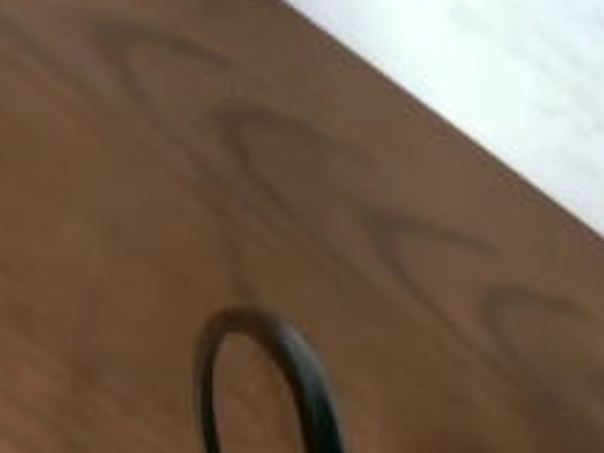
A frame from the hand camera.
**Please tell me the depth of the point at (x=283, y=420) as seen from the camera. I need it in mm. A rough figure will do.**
About 509 millimeters.

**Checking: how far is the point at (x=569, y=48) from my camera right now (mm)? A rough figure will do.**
About 547 millimeters.

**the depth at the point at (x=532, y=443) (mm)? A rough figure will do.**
About 575 millimeters.

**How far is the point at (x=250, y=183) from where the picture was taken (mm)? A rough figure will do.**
About 555 millimeters.

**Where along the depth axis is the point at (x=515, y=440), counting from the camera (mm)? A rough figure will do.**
About 570 millimeters.

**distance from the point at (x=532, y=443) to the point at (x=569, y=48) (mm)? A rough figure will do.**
About 248 millimeters.

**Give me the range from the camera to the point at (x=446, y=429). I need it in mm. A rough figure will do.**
About 552 millimeters.

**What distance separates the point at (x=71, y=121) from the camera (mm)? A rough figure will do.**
About 521 millimeters.

